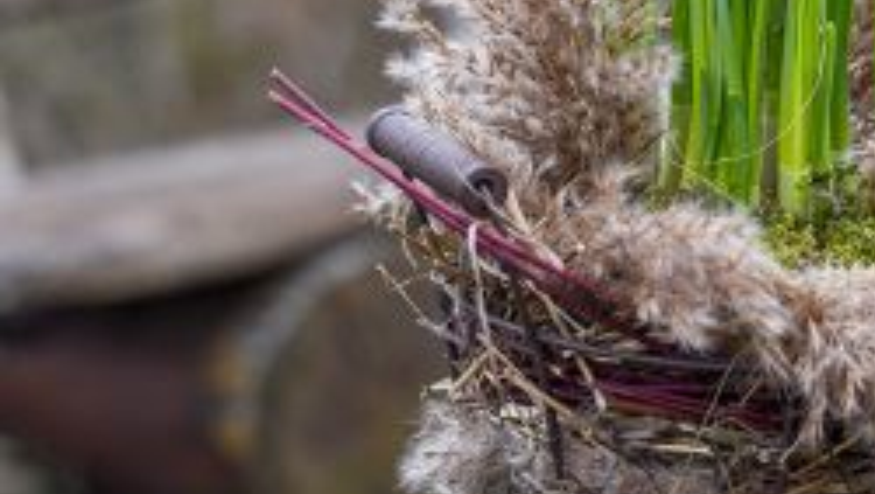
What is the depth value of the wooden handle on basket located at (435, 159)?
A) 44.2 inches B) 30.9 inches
A) 44.2 inches
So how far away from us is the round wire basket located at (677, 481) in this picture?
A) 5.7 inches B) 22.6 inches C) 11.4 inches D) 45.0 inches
D) 45.0 inches
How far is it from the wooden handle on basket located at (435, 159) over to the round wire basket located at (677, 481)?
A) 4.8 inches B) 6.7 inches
A) 4.8 inches
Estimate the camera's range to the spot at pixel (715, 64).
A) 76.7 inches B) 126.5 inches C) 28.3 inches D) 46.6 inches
D) 46.6 inches
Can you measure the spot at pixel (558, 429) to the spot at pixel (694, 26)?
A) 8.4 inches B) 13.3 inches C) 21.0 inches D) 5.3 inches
D) 5.3 inches
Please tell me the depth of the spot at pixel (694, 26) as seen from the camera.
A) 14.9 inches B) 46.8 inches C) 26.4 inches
B) 46.8 inches
